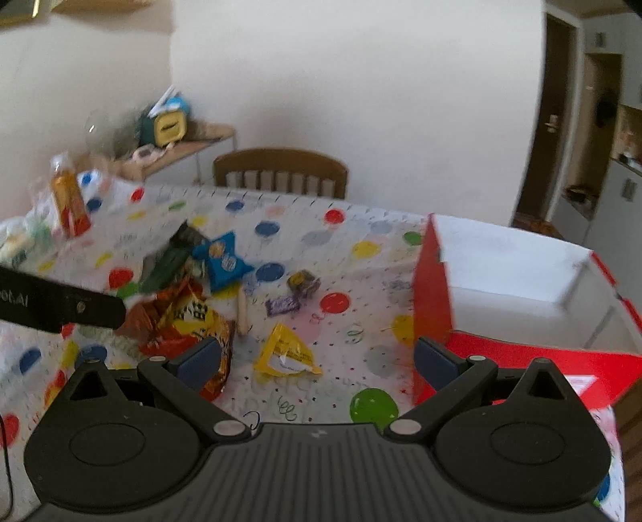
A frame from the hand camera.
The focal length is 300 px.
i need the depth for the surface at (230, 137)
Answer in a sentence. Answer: In camera coordinates, the surface at (230, 137) has a depth of 117.4 centimeters.
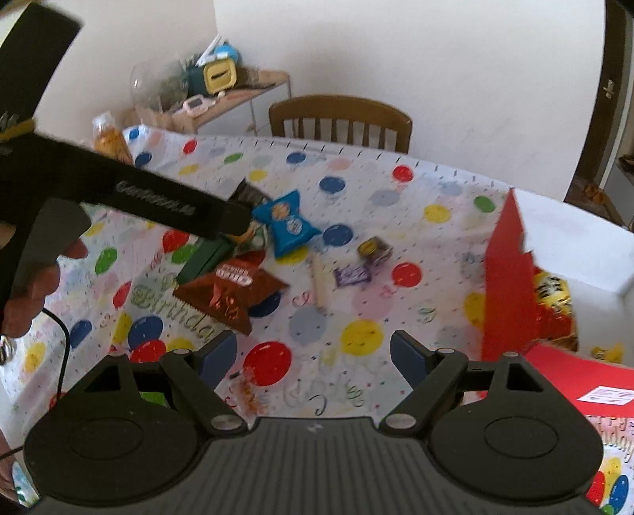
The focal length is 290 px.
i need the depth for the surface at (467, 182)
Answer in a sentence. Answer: In camera coordinates, the surface at (467, 182) has a depth of 46.9 centimeters.
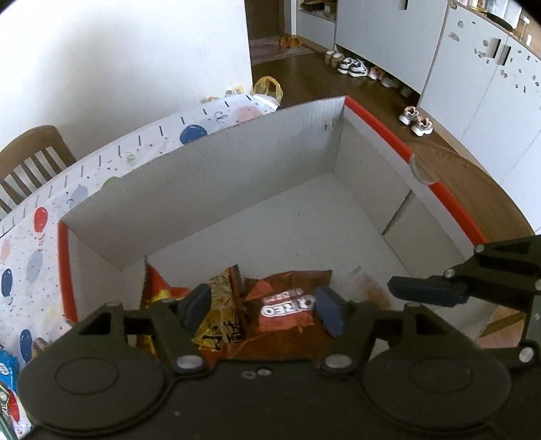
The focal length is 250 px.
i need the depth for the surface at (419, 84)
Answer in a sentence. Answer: In camera coordinates, the surface at (419, 84) has a depth of 129.5 centimeters.
